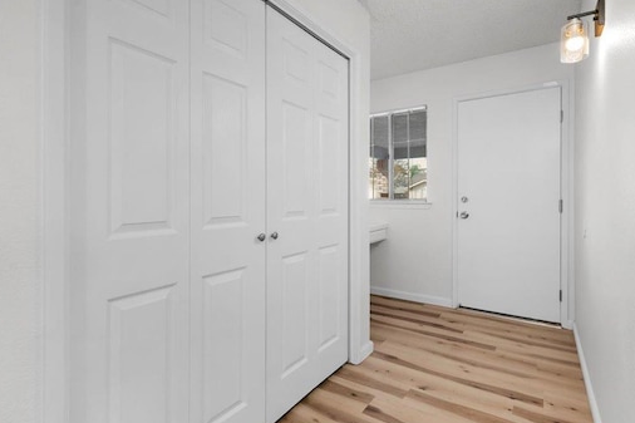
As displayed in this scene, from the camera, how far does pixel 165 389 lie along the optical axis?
124cm

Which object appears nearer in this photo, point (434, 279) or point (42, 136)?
point (42, 136)

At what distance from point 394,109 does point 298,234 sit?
2.50 metres

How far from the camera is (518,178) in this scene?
317 centimetres

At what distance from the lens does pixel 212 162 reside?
1.39m

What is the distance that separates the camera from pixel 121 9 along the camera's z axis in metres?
1.07

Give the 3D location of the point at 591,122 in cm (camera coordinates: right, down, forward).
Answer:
(152, -49, 192)

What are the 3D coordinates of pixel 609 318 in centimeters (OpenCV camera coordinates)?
(116, 42, 139)

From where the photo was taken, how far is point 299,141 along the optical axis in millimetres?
1869

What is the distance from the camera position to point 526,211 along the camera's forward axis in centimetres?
313

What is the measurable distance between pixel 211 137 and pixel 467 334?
2.55m

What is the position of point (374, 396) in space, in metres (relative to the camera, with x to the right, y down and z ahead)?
(0.32, 1.03, 2.00)

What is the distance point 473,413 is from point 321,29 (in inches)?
87.4

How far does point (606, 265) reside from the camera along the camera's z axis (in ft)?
4.71

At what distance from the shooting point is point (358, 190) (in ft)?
7.80

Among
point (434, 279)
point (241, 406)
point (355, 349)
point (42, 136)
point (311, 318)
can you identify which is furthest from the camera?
point (434, 279)

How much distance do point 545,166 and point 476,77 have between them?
1.06 meters

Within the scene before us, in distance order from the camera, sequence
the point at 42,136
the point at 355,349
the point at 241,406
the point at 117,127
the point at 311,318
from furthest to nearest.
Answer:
the point at 355,349 → the point at 311,318 → the point at 241,406 → the point at 117,127 → the point at 42,136

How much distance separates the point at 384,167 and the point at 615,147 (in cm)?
272

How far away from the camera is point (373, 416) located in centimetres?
181

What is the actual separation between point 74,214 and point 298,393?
146 centimetres

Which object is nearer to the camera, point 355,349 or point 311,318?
point 311,318
